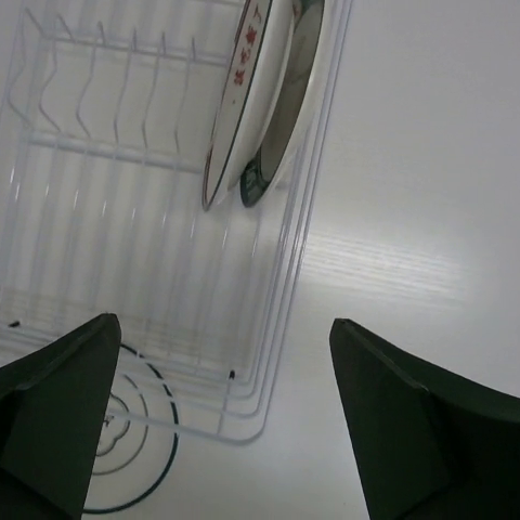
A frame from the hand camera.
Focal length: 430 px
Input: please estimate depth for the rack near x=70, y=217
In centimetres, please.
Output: It's 43.8 cm away.
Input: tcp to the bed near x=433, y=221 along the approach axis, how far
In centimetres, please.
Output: I can't find the bed in this picture.
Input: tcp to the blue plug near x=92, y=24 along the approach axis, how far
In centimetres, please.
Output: No blue plug in view, so I can't say.
